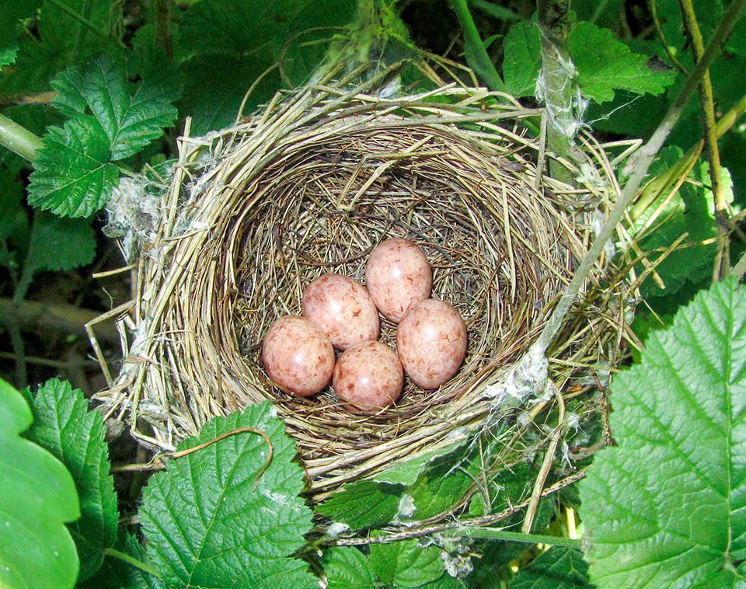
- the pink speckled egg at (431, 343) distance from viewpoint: 20.6 centimetres.
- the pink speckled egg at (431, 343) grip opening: 1.6 centimetres.
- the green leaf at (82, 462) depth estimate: 17.3 centimetres.
